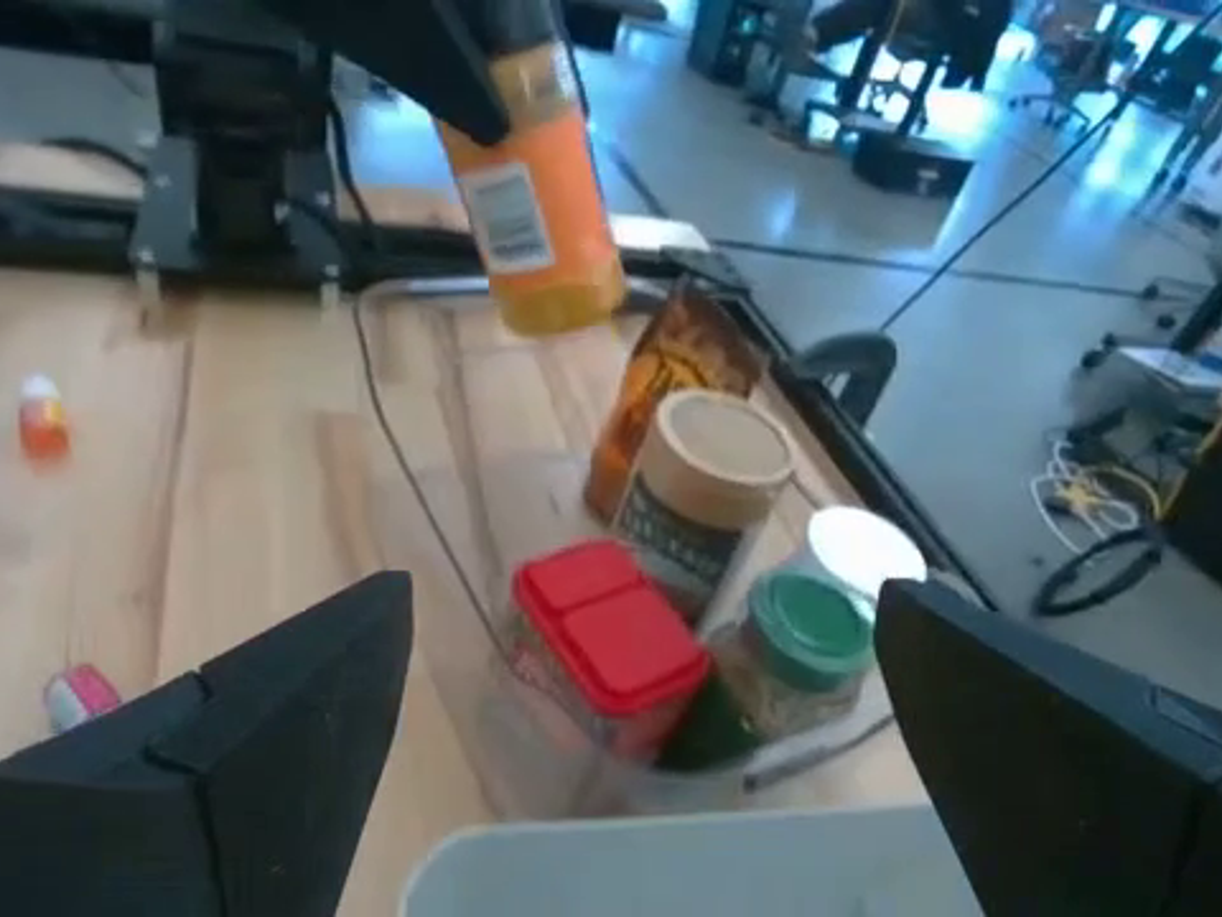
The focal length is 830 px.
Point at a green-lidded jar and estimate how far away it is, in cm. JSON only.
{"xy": [790, 653], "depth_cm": 25.1}
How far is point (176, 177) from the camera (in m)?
0.56
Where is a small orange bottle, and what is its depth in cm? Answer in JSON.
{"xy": [44, 429], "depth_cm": 37.6}
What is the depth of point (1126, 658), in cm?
179.7
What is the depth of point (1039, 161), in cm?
491.4
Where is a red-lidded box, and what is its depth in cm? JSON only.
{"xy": [609, 650], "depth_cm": 26.7}
